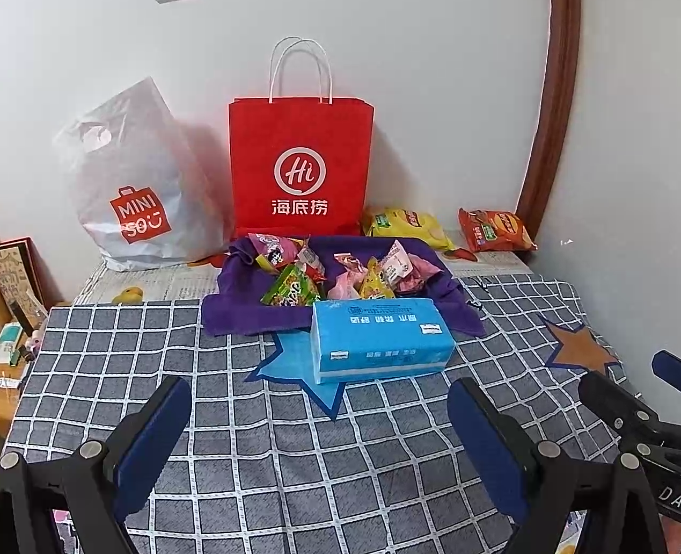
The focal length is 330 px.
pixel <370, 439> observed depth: 30.2 centimetres
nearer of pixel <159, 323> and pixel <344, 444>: pixel <344, 444>
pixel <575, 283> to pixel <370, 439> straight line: 62.5 centimetres
